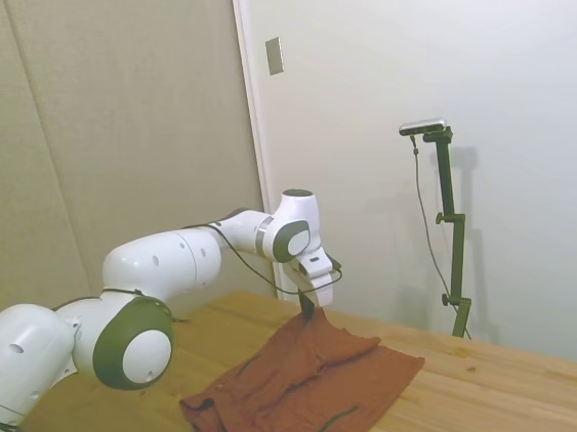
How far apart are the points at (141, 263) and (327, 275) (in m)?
0.447
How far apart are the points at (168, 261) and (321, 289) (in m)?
0.400
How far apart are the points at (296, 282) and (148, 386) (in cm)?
52.1
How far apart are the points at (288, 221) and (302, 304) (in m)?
0.283
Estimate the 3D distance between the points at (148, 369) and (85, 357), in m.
0.079
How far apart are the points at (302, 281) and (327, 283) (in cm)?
7.9
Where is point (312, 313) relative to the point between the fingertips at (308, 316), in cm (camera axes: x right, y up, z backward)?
0.7, 1.0, 1.3
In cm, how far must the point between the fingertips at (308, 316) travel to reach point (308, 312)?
2.5
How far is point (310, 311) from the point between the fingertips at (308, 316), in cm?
2.7
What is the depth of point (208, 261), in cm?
63.9
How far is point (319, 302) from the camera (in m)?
0.903
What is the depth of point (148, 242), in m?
0.592
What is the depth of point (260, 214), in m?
0.863
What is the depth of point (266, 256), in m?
0.833
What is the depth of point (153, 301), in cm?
55.0
